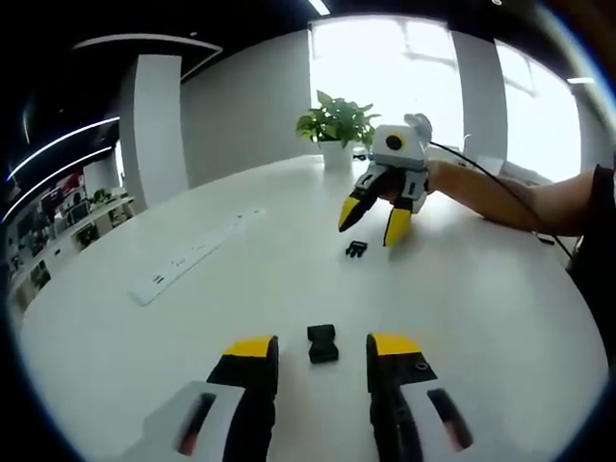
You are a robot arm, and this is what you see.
Q1. Which is closer: pixel (327,359), pixel (422,230)?
A1. pixel (327,359)

Q2. I want to know how far pixel (456,115) is from the camera.
A2. approximately 152.7 cm

Q3. Find which of pixel (383,363) and pixel (344,209) lies farther from the camera.
A3. pixel (344,209)

Q4. What distance is pixel (427,138) from the camera at?
A4. approximately 24.1 cm

Q5. How far does the camera sit from pixel (395,323)?
A5. approximately 14.9 cm

